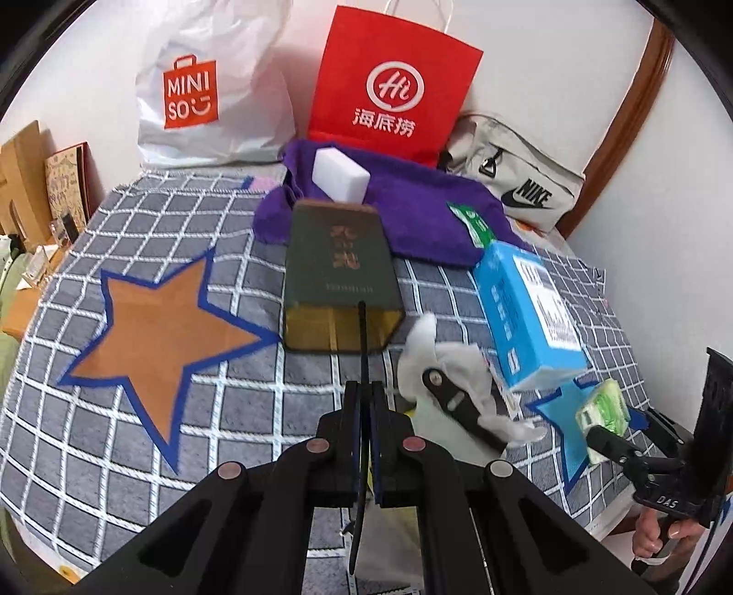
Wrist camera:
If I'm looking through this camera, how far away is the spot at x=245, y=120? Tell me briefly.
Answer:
The estimated depth of the spot at x=245, y=120 from the camera is 277 mm.
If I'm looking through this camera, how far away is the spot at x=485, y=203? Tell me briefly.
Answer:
The estimated depth of the spot at x=485, y=203 from the camera is 417 mm.
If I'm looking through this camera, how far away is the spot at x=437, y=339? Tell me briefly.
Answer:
The estimated depth of the spot at x=437, y=339 from the camera is 253 mm.
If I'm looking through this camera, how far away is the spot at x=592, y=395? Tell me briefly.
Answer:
The estimated depth of the spot at x=592, y=395 from the camera is 164 mm.
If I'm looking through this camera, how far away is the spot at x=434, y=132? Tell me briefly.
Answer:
The estimated depth of the spot at x=434, y=132 from the camera is 373 mm.
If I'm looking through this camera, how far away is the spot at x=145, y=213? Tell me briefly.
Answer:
The estimated depth of the spot at x=145, y=213 from the camera is 247 mm.
